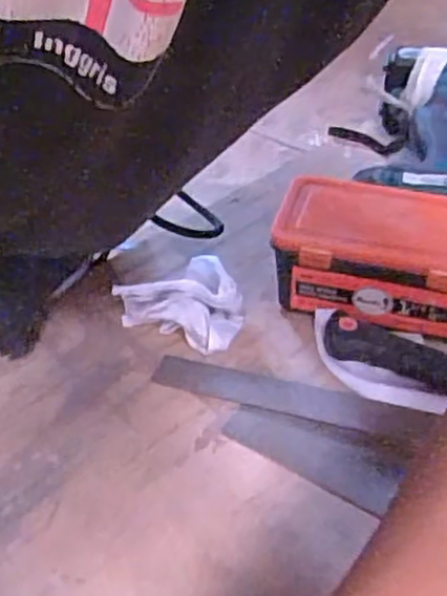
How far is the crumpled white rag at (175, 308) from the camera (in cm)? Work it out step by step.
Edges: (123, 326), (236, 286)
Actual span ≈ 8.2 cm
Apparent span = √((236 - 123)² + (326 - 286)²) = 120 px
Focal length ≈ 740 px
Distance from the camera = focal length × actual span / apparent span = 740 × 8.2 / 120 = 50.6 cm
